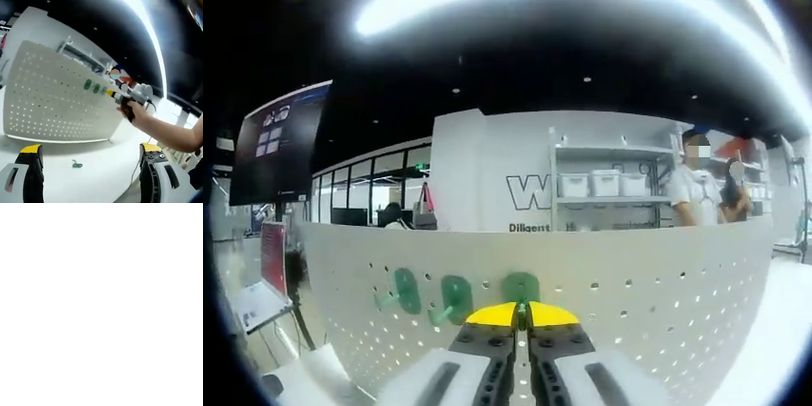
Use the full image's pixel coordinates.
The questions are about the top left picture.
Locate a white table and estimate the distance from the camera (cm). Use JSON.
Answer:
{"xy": [93, 177], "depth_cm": 27.1}

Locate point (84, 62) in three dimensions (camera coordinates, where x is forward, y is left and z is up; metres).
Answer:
(2.798, 0.563, 1.326)

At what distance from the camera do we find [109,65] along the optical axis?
2.919 m

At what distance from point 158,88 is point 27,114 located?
561.0cm

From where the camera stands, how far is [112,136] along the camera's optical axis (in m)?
0.772

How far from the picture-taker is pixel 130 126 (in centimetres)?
153.4

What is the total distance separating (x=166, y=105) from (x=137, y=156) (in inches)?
197.98

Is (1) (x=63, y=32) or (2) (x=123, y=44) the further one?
(2) (x=123, y=44)

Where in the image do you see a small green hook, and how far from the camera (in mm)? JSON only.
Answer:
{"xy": [76, 164], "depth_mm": 290}

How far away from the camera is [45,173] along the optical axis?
0.609 ft

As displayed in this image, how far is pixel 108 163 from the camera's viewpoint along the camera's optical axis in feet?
1.327

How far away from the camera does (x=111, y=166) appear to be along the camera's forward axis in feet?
1.285

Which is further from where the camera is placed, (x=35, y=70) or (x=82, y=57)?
(x=82, y=57)

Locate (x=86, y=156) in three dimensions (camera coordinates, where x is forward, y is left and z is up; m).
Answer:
(0.386, 0.068, -0.277)

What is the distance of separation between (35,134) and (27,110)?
0.121 m

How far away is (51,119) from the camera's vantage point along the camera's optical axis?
313 mm

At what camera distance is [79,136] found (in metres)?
0.454

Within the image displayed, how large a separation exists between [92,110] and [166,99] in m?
5.539

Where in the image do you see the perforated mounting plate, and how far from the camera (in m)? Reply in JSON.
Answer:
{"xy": [46, 105], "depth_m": 0.279}
